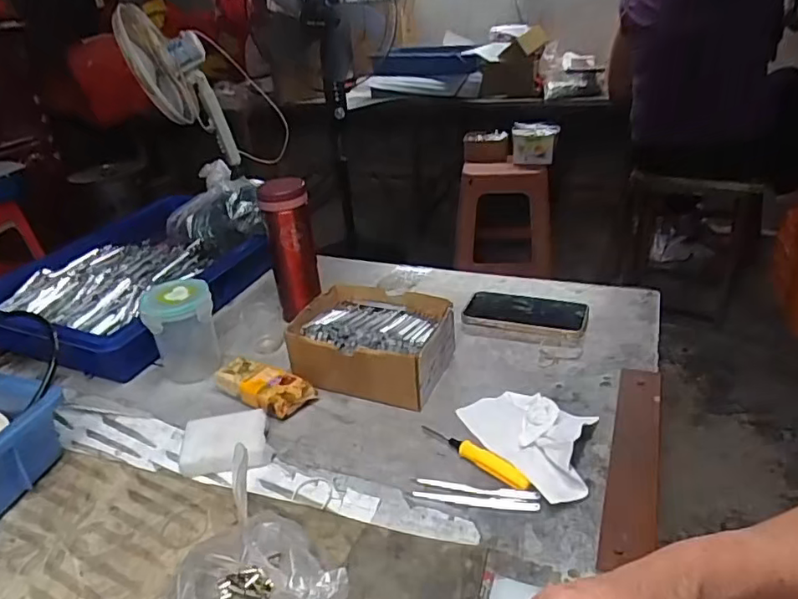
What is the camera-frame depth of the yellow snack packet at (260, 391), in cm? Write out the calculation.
Edge pixels: (221, 367), (305, 405)
Physical size across the line of sight ≈ 10.1 cm
Size in pixels = √((305 − 221)² + (405 − 367)²) = 92 px
Focal length ≈ 570 px
Distance = focal length × physical size / size in pixels = 570 × 10.1 / 92 = 62.6 cm
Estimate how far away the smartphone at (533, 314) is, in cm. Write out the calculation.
Edge pixels: (465, 306), (587, 318)
Physical size across the line of sight ≈ 15.5 cm
Size in pixels = √((587 − 465)² + (318 − 306)²) = 123 px
Distance = focal length × physical size / size in pixels = 570 × 15.5 / 123 = 71.8 cm
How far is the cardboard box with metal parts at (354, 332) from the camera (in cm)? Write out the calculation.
Edge pixels: (286, 347), (455, 347)
Physical size across the line of sight ≈ 19.2 cm
Size in pixels = 455 − 286 = 169 px
Distance = focal length × physical size / size in pixels = 570 × 19.2 / 169 = 64.8 cm
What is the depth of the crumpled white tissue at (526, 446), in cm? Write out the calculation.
Edge pixels: (456, 410), (587, 495)
Physical size across the line of sight ≈ 14.5 cm
Size in pixels = √((587 − 456)² + (495 − 410)²) = 156 px
Distance = focal length × physical size / size in pixels = 570 × 14.5 / 156 = 53.0 cm
